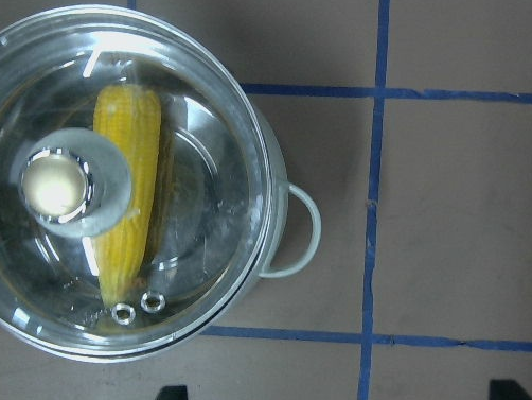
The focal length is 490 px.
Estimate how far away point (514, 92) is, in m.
0.48
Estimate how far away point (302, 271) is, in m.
0.48
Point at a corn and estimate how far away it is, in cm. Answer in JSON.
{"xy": [128, 108], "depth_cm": 38.7}
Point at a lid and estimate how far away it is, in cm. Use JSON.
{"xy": [113, 168], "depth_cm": 32.7}
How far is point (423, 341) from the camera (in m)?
0.48
